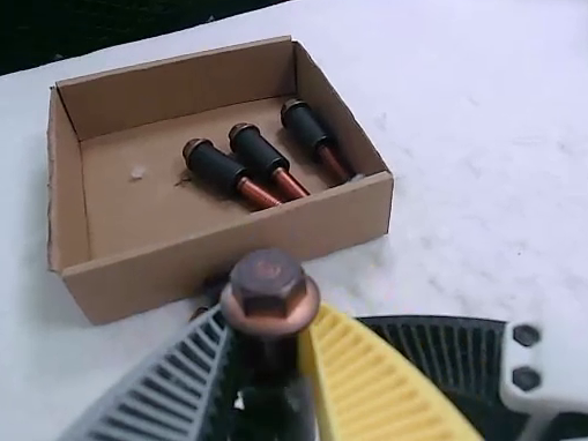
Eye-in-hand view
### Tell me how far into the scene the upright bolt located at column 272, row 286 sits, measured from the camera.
Maybe 11.1 cm.

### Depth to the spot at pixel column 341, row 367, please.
10.0 cm.

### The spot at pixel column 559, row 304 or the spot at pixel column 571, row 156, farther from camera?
Farther: the spot at pixel column 571, row 156

